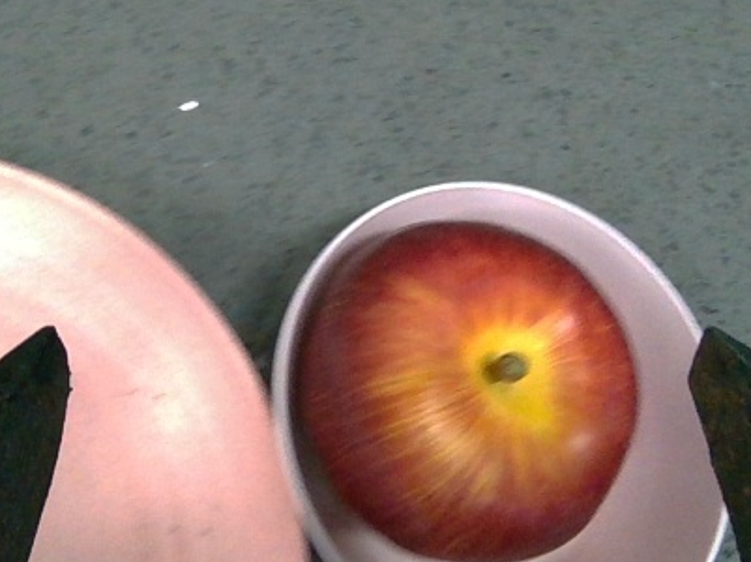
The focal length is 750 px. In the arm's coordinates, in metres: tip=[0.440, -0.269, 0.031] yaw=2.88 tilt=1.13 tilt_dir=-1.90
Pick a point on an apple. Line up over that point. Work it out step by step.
Apple: pixel (467, 377)
Spot straight below the gripper: (283, 509)
Offset right in the picture ≈ 0.033 m
Offset up in the picture ≈ 0.019 m
Picture right, in the arm's axes = (cos(yaw), sin(yaw)) = (cos(2.88), sin(2.88)) = (-0.966, 0.259)
Picture up, in the arm's axes = (-sin(yaw), cos(yaw)) = (-0.259, -0.966)
Move = offset right × picture right + offset up × picture up = 0.033 × (-0.966, 0.259) + 0.019 × (-0.259, -0.966) = (-0.037, -0.010) m
Target = tip + move = (0.440, -0.269) + (-0.037, -0.010) = (0.403, -0.279) m
Distance to move = √((-0.037)² + (-0.010)²) = 0.038 m
Lined up already (within 0.02 m)? 0.038 ≥ 0.02, so no
